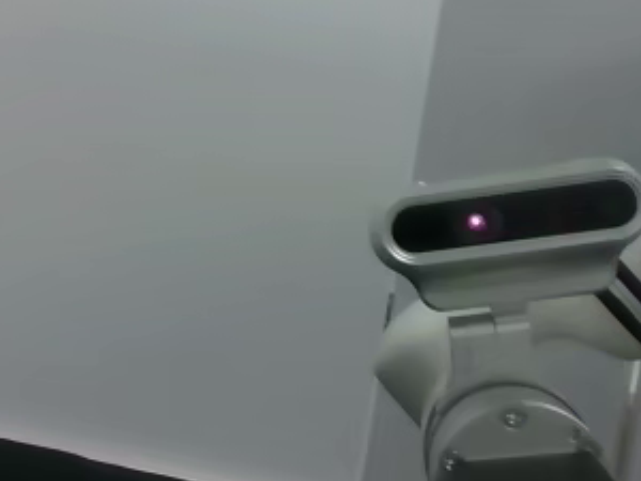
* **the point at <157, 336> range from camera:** 922 millimetres
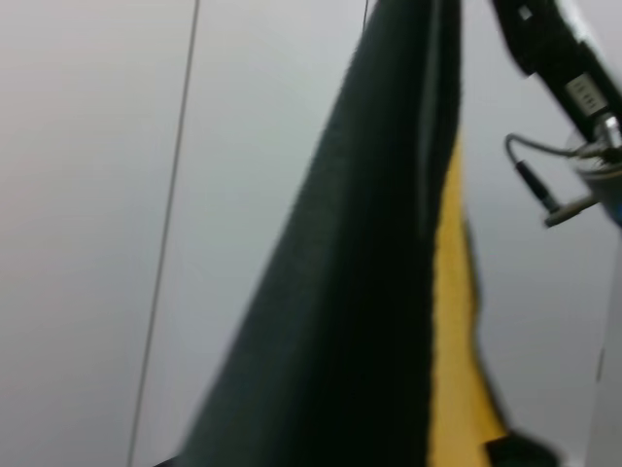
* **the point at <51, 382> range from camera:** 462 millimetres
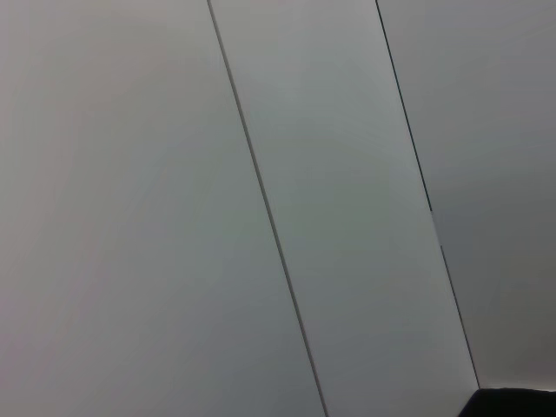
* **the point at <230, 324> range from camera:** 503 millimetres
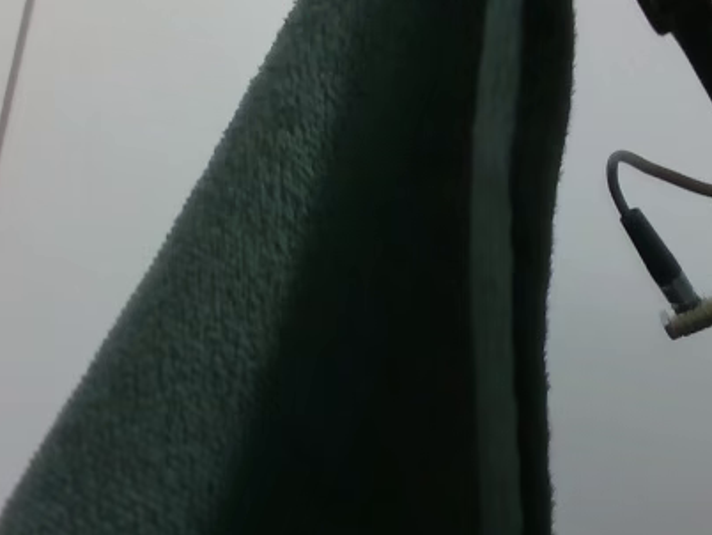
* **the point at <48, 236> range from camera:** 561 millimetres
